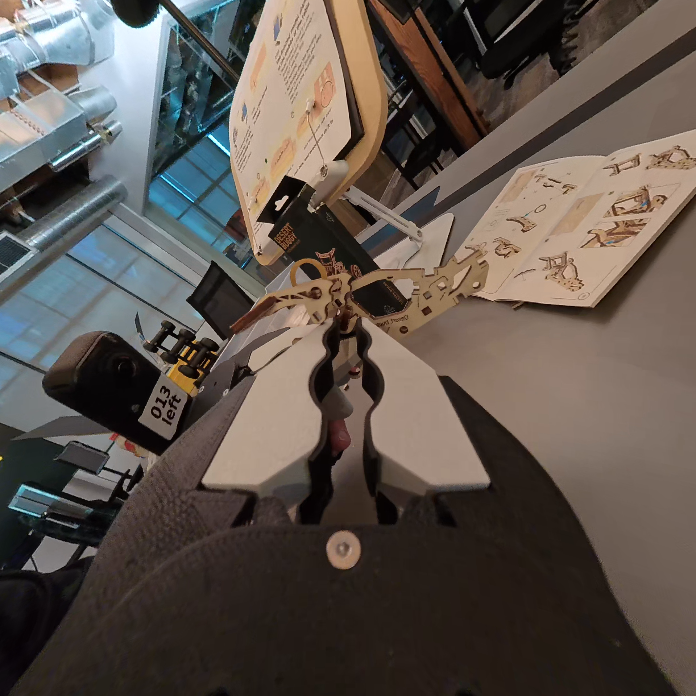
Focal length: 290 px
more distant of the point at <185, 415> / the point at <386, 8>: The point at <386, 8>
the point at <105, 507> distance from lens: 169.3 centimeters
estimated depth of the point at <174, 408>: 21.3 centimeters
the point at <437, 464> camera range: 6.8 centimeters
